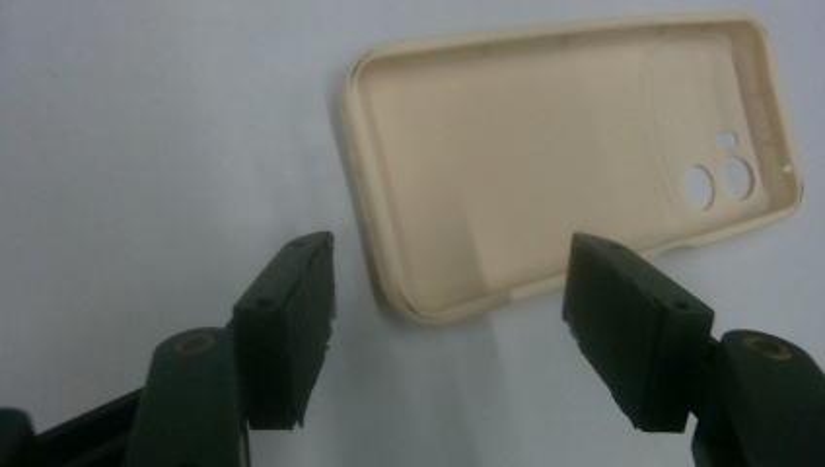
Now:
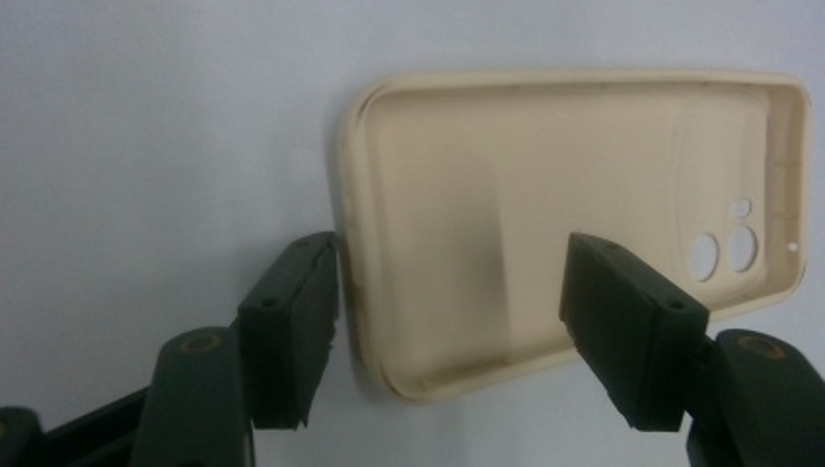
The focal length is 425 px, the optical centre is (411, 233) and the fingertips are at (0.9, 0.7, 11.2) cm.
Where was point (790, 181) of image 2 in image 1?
[769, 108]
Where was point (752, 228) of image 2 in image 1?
[742, 158]
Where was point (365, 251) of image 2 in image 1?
[373, 199]
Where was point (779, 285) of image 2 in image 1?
[782, 205]
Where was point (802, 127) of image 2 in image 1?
[767, 57]
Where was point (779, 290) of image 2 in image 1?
[783, 208]
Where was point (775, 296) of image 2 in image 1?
[780, 213]
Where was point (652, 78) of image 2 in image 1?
[609, 31]
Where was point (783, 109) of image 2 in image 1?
[745, 46]
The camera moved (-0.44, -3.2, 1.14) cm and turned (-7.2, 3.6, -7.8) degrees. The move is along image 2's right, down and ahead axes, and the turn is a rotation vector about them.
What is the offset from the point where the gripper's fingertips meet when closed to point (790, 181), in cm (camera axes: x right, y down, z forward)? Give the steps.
Same point in image 1: (769, 108)
Lens distortion: small
With the camera's turn undone = (769, 108) rotated by (7.2, -3.6, 7.8) degrees = (755, 104)
Disparity in y = 104 - 181 = -77 px
Pixels from centre = 104 - 233 = -129 px
Depth = (focal length × move down - pixels from centre × move ahead) / disparity = (425 × (-3.2) - (-129) × 1.14) / (-77) = (-1360 - (-147.06)) / (-77) = -1212.94 / (-77) = 15.8 cm
Right of the camera ≈ 14.3 cm
Down from the camera ≈ -1.9 cm
Offset = (right, down, depth) - fingertips = (14.3, -1.9, 15.8) - (0.9, 0.7, 11.2) = (13.4, -2.6, 4.6) cm
Between the fingers? no
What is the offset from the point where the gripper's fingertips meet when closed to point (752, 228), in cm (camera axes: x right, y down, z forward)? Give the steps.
Same point in image 1: (742, 158)
Lens distortion: small
With the camera's turn undone = (742, 158) rotated by (7.2, -3.6, 7.8) degrees = (718, 150)
Disparity in y = 150 - 228 = -78 px
Pixels from centre = 150 - 233 = -83 px
Depth = (focal length × move down - pixels from centre × move ahead) / disparity = (425 × (-3.2) - (-83) × 1.14) / (-78) = (-1360 - (-94.62)) / (-78) = -1265.38 / (-78) = 16.2 cm
Right of the camera = (x - centre x) × depth / focal length = (752 - 411) × 16.2 / 425 = 13.0 cm
Down from the camera = (y - centre y) × depth / focal length = (228 - 233) × 16.2 / 425 = -0.2 cm
Offset = (right, down, depth) - fingertips = (13.0, -0.2, 16.2) - (0.9, 0.7, 11.2) = (12.1, -0.9, 5.0) cm
Between the fingers? no
